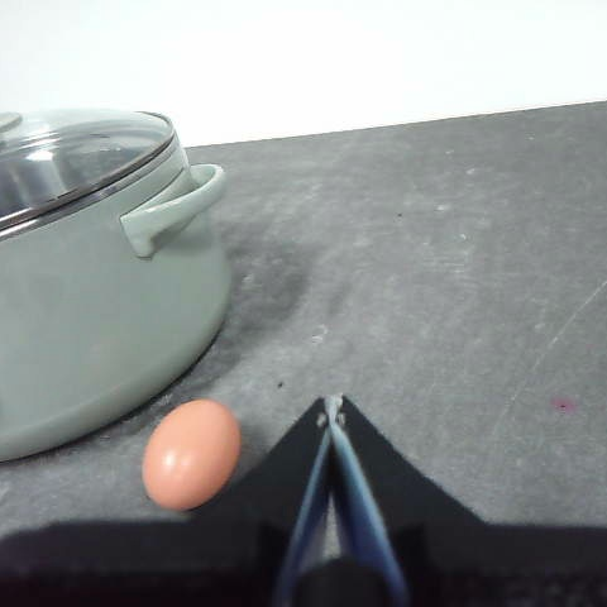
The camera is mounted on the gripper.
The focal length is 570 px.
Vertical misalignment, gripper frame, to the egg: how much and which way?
Down by 9.1 centimetres
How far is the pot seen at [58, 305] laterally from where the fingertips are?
Left by 13.4 centimetres
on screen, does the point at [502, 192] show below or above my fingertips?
Above
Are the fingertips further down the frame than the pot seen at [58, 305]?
Yes
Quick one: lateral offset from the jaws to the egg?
Left by 6.7 centimetres
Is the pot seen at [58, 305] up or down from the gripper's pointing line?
Down
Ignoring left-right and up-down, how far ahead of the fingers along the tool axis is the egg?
11.0 centimetres
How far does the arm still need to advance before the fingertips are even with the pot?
14.6 centimetres
